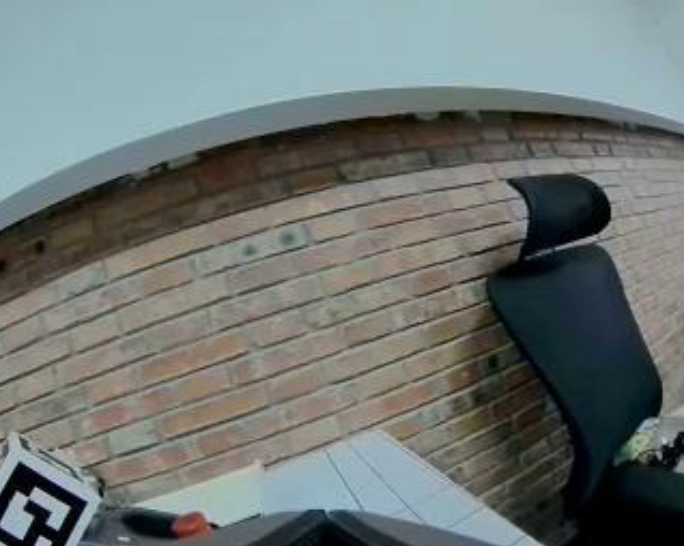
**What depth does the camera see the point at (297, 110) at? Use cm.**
66.5 centimetres

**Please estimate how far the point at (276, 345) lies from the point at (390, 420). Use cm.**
30.6 centimetres

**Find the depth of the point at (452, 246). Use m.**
0.800 metres

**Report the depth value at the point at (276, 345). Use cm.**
65.2 centimetres

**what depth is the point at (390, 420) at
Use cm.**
66.9 centimetres

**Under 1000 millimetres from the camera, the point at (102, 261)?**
Yes

